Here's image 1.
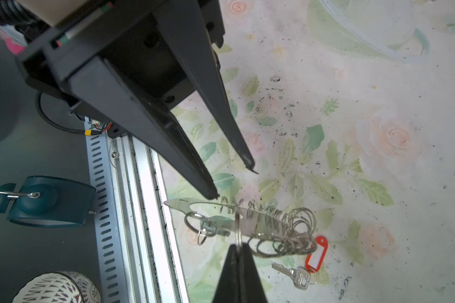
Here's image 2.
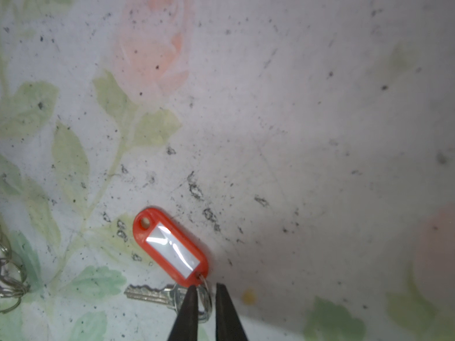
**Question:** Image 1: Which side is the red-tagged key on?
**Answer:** right

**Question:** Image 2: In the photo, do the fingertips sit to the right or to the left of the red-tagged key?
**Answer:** right

